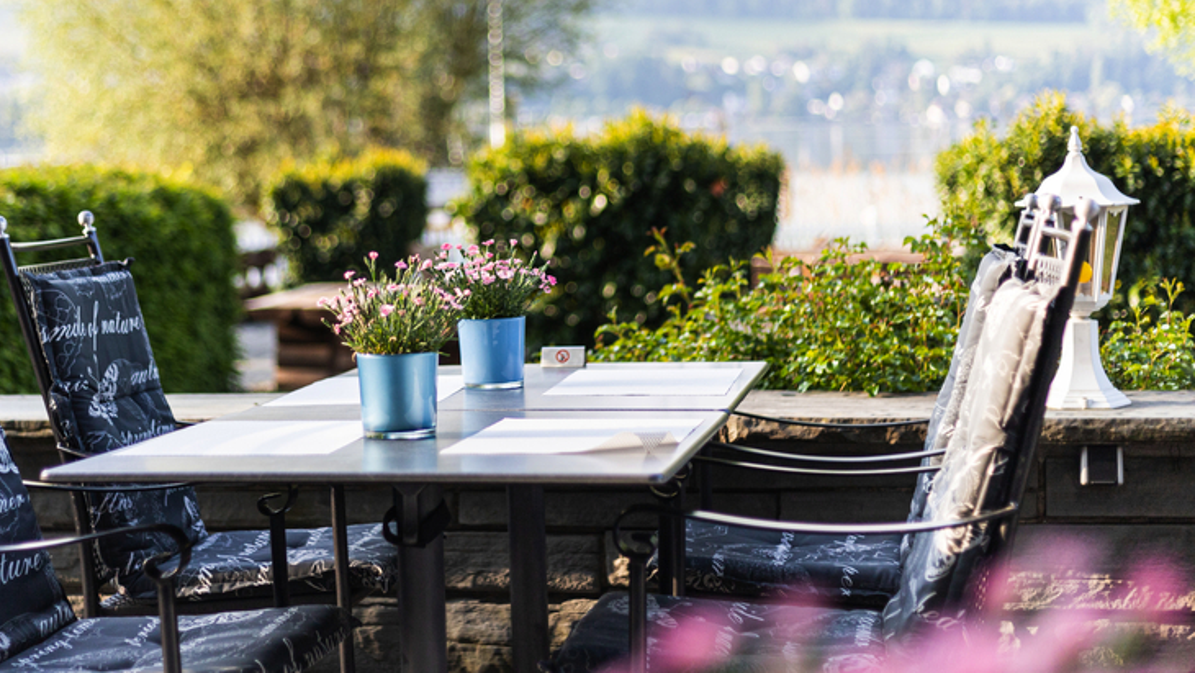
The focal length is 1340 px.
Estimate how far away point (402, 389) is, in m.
2.25
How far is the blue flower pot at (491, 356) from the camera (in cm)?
283.2
